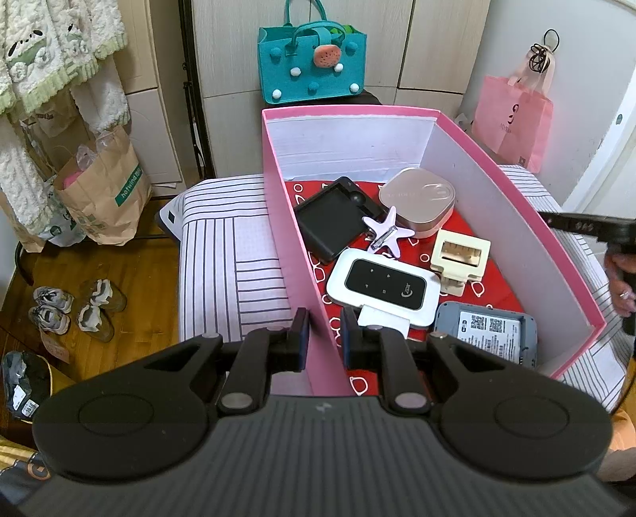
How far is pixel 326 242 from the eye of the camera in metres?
0.277

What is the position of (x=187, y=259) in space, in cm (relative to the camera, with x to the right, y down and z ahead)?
(-13.3, 1.3, 27.6)

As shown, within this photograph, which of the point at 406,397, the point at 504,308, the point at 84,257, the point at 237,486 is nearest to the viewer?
the point at 237,486

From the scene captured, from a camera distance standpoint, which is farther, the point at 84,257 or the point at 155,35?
the point at 84,257

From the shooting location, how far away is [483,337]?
216 millimetres

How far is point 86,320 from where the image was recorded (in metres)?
0.788

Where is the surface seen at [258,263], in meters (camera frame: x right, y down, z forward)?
(-0.058, 0.016, 0.277)

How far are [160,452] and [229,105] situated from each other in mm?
1027

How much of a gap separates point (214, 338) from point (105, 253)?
1311 mm

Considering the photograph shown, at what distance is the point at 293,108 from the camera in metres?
0.263

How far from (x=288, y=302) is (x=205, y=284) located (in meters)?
0.081

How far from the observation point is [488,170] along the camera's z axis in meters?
0.254

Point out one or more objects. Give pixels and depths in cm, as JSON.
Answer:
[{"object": "black case", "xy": [333, 212], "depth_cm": 29.6}, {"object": "striped bedcover", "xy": [230, 254], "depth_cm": 28.2}, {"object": "pink box", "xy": [513, 223], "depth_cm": 23.4}, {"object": "star-shaped clip", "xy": [385, 232], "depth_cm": 28.5}, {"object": "white pocket router", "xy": [383, 292], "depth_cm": 24.8}, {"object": "rounded beige tin", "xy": [417, 197], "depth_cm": 29.5}]

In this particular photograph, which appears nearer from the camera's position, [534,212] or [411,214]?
[534,212]

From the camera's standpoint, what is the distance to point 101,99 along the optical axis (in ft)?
2.299

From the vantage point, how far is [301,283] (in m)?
0.177

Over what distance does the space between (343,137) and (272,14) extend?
2.306 ft

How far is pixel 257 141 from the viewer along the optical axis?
3.391 ft
